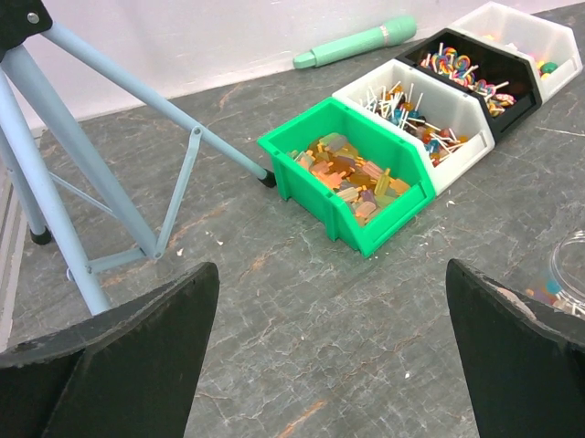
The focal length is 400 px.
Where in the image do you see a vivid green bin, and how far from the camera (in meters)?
(344, 217), 0.397 meters

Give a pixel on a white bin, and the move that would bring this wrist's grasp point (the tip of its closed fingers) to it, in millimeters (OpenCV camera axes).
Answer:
[465,139], offset (214, -125, 351)

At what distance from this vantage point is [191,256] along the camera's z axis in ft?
1.561

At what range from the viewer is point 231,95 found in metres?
0.666

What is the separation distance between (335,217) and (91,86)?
48.8 centimetres

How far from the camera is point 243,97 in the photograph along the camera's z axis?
66.0 centimetres

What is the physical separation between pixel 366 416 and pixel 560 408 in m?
0.307

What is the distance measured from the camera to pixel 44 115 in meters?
0.296

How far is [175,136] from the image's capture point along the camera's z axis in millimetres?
617

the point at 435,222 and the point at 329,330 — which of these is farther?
the point at 435,222

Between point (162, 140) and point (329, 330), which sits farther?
point (162, 140)

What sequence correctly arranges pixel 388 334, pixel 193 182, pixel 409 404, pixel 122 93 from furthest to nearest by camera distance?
pixel 122 93 > pixel 193 182 > pixel 388 334 > pixel 409 404

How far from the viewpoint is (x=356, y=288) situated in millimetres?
419

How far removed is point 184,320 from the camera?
0.117 metres

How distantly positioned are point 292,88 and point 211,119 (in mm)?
142

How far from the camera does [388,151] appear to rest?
45.9 centimetres

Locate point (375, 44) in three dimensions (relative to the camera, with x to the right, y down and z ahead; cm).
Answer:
(14.7, -30.9, 68.5)

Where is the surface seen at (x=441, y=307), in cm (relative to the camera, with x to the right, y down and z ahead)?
(15.3, 9.2, 39.2)

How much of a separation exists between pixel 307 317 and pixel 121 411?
333 millimetres
